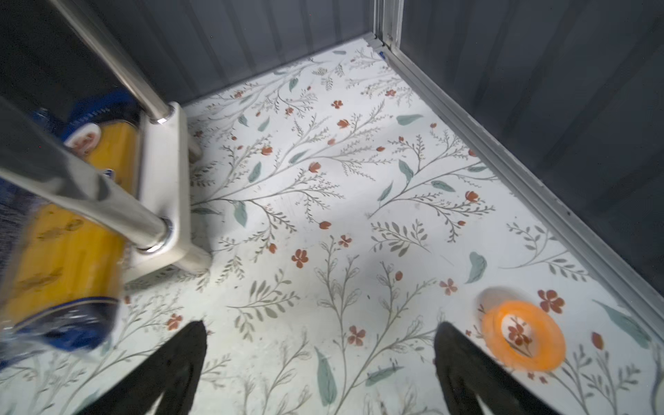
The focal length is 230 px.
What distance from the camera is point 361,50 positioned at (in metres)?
0.386

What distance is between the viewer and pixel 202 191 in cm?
29.1

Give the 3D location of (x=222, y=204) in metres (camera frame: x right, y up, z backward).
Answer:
(-0.114, -0.003, -0.274)

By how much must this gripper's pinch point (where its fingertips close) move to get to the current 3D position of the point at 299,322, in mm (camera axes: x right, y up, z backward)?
(-16, -44, -102)

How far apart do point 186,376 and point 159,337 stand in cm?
17.2

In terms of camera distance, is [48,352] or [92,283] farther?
[48,352]

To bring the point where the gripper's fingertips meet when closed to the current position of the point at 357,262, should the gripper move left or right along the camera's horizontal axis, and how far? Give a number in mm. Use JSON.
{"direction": "right", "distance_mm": 35}

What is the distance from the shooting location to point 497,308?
164 mm

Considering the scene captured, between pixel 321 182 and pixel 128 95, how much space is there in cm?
24.4

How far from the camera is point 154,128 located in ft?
0.868

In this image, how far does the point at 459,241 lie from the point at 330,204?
124mm

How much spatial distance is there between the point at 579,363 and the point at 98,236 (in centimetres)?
33.9

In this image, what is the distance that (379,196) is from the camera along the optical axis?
24.2cm

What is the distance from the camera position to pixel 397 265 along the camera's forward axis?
20.5 centimetres

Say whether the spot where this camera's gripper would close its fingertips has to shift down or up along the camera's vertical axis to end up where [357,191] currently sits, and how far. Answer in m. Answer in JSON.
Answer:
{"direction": "up", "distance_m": 0.062}

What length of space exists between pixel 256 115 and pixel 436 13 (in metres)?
0.286

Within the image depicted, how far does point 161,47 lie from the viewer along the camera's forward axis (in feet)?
1.199

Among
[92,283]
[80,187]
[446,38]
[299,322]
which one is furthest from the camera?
[446,38]

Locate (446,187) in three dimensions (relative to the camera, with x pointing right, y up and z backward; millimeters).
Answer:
(128, 14, -234)

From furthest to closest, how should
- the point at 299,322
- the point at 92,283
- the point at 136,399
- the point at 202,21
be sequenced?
the point at 202,21 → the point at 299,322 → the point at 92,283 → the point at 136,399

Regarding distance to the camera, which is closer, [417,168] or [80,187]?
[80,187]

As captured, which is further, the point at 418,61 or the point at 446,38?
the point at 418,61

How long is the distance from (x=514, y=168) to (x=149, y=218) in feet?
1.204

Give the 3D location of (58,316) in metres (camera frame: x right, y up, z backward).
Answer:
(-0.153, -0.063, -0.136)

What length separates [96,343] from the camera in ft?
0.448

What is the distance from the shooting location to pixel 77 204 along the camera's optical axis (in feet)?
0.429

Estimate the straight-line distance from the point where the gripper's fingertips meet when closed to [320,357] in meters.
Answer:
0.107
